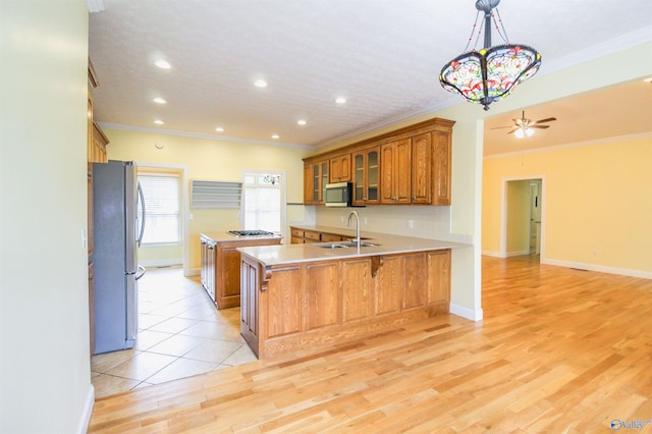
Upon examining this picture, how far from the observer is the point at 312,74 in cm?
322

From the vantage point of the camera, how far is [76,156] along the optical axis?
1.82m

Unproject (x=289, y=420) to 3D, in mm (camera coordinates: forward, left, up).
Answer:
(1951, 222, -1246)

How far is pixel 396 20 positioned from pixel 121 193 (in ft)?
8.82

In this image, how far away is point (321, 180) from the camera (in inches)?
246

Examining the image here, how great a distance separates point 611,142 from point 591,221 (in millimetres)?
1574

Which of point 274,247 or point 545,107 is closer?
point 274,247

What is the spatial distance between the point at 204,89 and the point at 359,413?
3.50m

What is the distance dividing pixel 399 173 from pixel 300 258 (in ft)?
7.01

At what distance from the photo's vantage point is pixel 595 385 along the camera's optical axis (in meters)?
2.34

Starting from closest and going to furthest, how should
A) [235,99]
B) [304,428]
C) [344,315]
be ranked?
[304,428] → [344,315] → [235,99]

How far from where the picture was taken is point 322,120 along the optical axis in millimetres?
4953

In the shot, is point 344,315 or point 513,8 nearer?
point 513,8

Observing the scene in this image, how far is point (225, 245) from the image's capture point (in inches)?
162

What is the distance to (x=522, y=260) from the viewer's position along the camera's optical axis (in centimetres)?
768

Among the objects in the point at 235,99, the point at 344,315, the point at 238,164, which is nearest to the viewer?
the point at 344,315

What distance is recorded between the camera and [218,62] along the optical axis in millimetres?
2941

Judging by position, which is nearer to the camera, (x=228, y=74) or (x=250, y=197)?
(x=228, y=74)

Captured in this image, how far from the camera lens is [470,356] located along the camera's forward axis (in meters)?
2.78

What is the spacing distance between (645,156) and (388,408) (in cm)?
687

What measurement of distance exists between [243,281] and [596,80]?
11.8 feet

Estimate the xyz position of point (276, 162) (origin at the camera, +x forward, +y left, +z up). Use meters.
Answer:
(6.64, 1.03, 1.14)

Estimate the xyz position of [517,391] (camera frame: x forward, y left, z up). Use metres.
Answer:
(2.25, -1.35, -1.23)
